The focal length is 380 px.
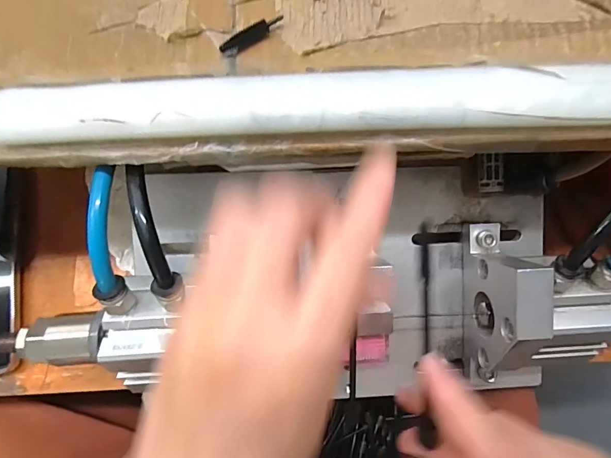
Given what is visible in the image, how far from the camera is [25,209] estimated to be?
31.4cm

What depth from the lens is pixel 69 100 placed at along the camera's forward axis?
16.8 cm

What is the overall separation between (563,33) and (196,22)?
178 millimetres

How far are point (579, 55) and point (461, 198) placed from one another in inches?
4.04

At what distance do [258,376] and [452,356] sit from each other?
199mm

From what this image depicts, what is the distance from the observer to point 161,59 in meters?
0.187

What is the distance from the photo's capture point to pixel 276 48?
18.4 cm

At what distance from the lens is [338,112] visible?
0.160 meters

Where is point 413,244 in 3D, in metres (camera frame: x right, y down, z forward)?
(0.074, 0.010, 0.254)

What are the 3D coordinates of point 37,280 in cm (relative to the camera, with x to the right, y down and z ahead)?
(-20.7, 4.0, 30.7)

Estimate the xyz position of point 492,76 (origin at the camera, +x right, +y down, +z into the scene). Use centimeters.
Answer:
(8.1, -6.6, 15.9)

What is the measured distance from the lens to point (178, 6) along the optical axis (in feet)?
0.629

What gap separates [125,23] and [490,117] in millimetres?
178

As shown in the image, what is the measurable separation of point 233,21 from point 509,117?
0.453 ft

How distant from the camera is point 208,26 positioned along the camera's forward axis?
0.618ft

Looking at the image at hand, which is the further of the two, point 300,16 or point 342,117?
point 300,16

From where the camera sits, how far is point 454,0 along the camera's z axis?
0.603ft

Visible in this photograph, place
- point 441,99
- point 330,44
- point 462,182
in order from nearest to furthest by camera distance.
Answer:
point 441,99
point 330,44
point 462,182

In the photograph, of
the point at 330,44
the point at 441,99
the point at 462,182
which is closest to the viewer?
the point at 441,99

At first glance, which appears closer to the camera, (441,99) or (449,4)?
(441,99)

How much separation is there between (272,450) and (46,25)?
0.715 feet

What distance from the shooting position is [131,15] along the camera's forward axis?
192mm
